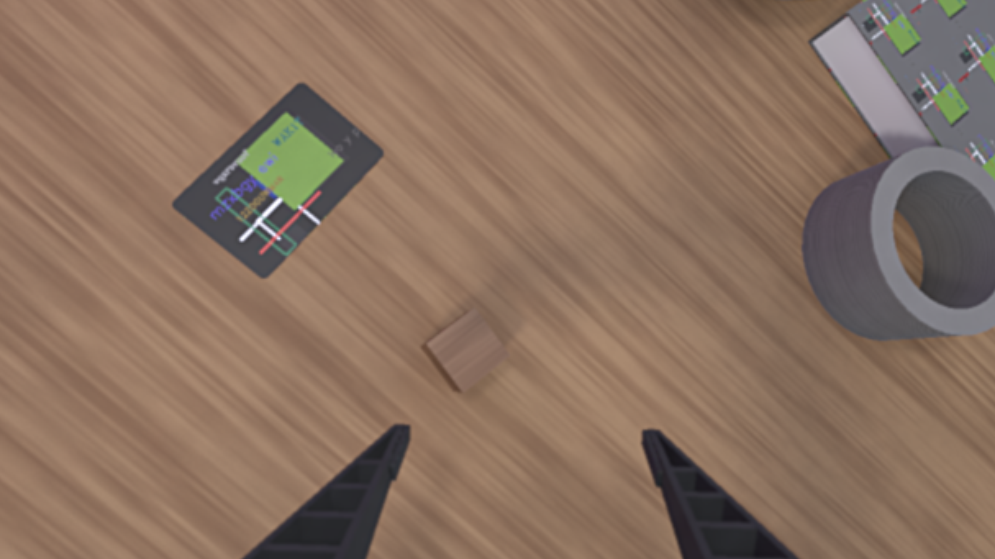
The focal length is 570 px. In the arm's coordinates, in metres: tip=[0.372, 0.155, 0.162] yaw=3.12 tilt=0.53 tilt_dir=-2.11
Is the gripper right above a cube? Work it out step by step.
Cube: at (464, 351)
Going straight down, the gripper lands at: (465, 412)
Error right in the picture ≈ -0.007 m
Error up in the picture ≈ 0.028 m
Picture right, in the arm's axes = (cos(yaw), sin(yaw)) = (cos(3.12), sin(3.12)) = (-1.000, 0.022)
Picture up, in the arm's axes = (-sin(yaw), cos(yaw)) = (-0.022, -1.000)
Move = error right × picture right + error up × picture up = -0.007 × (-1.000, 0.022) + 0.028 × (-0.022, -1.000) = (0.006, -0.028) m
Target = tip + move = (0.372, 0.155) + (0.006, -0.028) = (0.378, 0.127) m
Distance to move = √(0.006² + (-0.028)²) = 0.029 m
Lined up (within 0.02 m)? 0.029 ≥ 0.02, so no
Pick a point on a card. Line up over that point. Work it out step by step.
Card: at (279, 181)
Going straight down, the gripper lands at: (465, 412)
Error right in the picture ≈ -0.092 m
Error up in the picture ≈ 0.108 m
Picture right, in the arm's axes = (cos(yaw), sin(yaw)) = (cos(3.12), sin(3.12)) = (-1.000, 0.022)
Picture up, in the arm's axes = (-sin(yaw), cos(yaw)) = (-0.022, -1.000)
Move = error right × picture right + error up × picture up = -0.092 × (-1.000, 0.022) + 0.108 × (-0.022, -1.000) = (0.090, -0.110) m
Target = tip + move = (0.372, 0.155) + (0.090, -0.110) = (0.462, 0.045) m
Distance to move = √(0.090² + (-0.110)²) = 0.142 m
Lined up already (within 0.02 m)? 0.142 ≥ 0.02, so no
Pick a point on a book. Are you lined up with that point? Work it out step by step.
Book: at (946, 49)
Going straight down, the gripper lands at: (465, 412)
Error right in the picture ≈ 0.287 m
Error up in the picture ≈ 0.218 m
Picture right, in the arm's axes = (cos(yaw), sin(yaw)) = (cos(3.12), sin(3.12)) = (-1.000, 0.022)
Picture up, in the arm's axes = (-sin(yaw), cos(yaw)) = (-0.022, -1.000)
Move = error right × picture right + error up × picture up = 0.287 × (-1.000, 0.022) + 0.218 × (-0.022, -1.000) = (-0.292, -0.212) m
Target = tip + move = (0.372, 0.155) + (-0.292, -0.212) = (0.080, -0.057) m
Distance to move = √((-0.292)² + (-0.212)²) = 0.361 m
Lined up (within 0.02 m)? 0.361 ≥ 0.02, so no
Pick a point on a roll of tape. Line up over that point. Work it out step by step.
Roll of tape: at (948, 238)
Going straight down, the gripper lands at: (465, 412)
Error right in the picture ≈ 0.288 m
Error up in the picture ≈ 0.103 m
Picture right, in the arm's axes = (cos(yaw), sin(yaw)) = (cos(3.12), sin(3.12)) = (-1.000, 0.022)
Picture up, in the arm's axes = (-sin(yaw), cos(yaw)) = (-0.022, -1.000)
Move = error right × picture right + error up × picture up = 0.288 × (-1.000, 0.022) + 0.103 × (-0.022, -1.000) = (-0.290, -0.097) m
Target = tip + move = (0.372, 0.155) + (-0.290, -0.097) = (0.082, 0.058) m
Distance to move = √((-0.290)² + (-0.097)²) = 0.306 m
Lined up already (within 0.02 m)? 0.306 ≥ 0.02, so no
